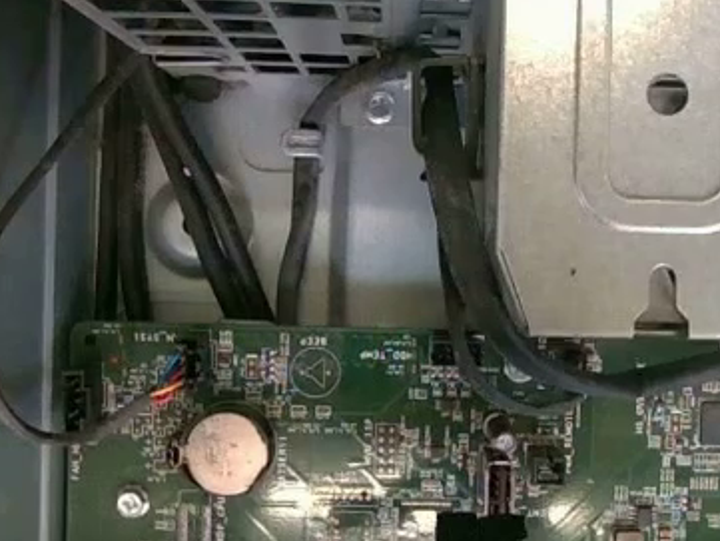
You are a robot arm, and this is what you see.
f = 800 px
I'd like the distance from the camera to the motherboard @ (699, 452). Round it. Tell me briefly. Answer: The motherboard @ (699, 452) is at a depth of 19 centimetres.
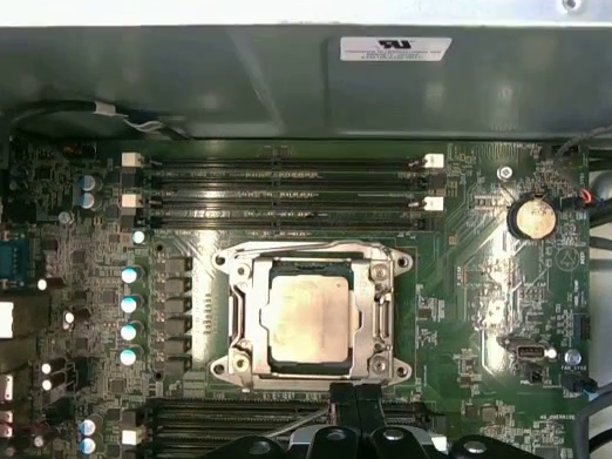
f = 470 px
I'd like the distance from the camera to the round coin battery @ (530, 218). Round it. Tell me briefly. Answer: The round coin battery @ (530, 218) is at a depth of 23 centimetres.
